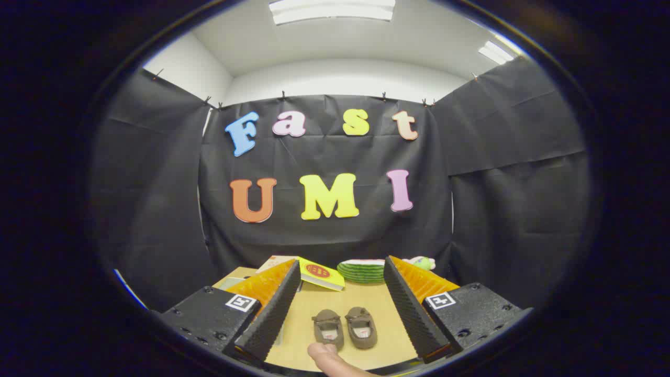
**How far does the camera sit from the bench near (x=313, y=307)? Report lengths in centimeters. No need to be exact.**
About 56 cm from the camera.

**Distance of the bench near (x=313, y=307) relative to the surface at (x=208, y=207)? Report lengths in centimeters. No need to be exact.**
Around 102 cm.

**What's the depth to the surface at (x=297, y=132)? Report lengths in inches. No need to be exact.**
45 in from the camera.

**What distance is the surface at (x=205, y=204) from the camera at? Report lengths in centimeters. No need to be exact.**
I'd estimate 95 cm.

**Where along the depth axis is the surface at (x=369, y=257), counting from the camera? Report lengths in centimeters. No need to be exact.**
That's 107 cm.

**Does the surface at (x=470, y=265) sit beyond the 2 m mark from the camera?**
No.

